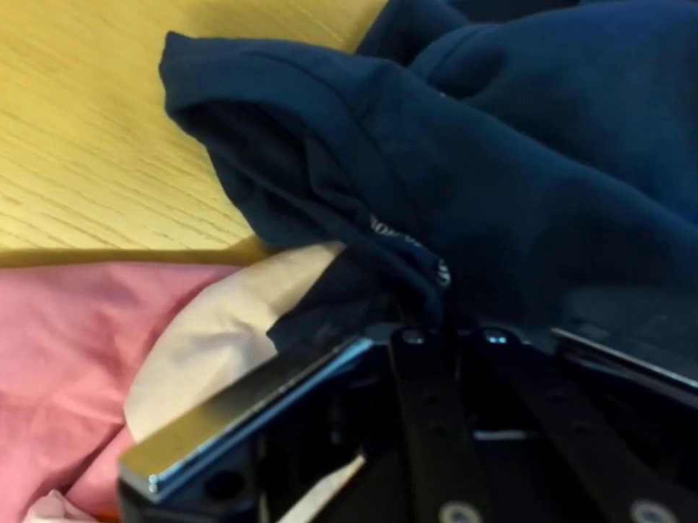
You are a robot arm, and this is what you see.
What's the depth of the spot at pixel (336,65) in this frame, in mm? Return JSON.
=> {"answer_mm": 148}
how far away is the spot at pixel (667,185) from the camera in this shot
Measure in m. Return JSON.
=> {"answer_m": 0.156}
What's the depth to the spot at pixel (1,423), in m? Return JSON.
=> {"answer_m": 0.197}
